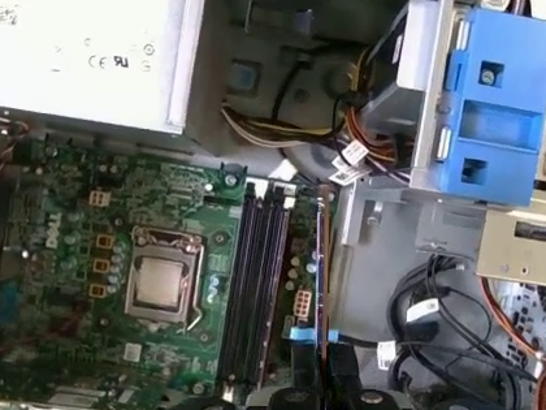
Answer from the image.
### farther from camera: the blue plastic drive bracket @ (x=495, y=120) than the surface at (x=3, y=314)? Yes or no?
No.

